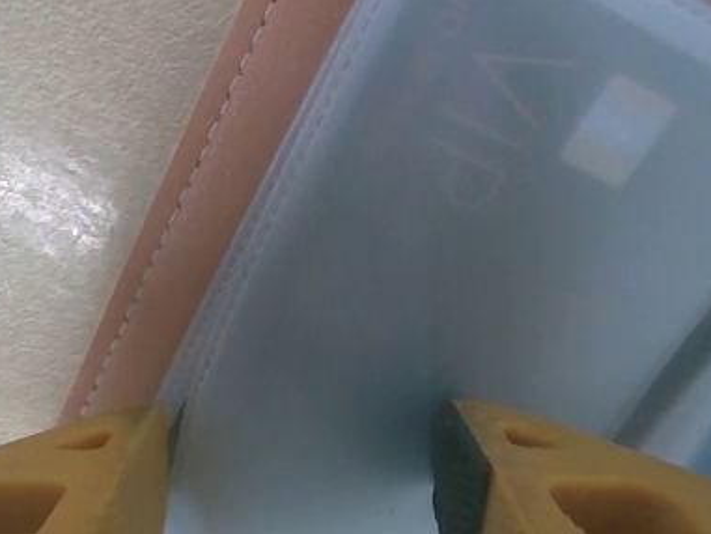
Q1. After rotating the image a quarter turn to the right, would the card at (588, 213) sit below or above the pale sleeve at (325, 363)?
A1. Below

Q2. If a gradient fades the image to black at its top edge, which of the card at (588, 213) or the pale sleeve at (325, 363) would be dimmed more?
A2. The card

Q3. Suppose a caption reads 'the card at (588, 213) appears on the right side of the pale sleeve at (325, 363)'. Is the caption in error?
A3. No

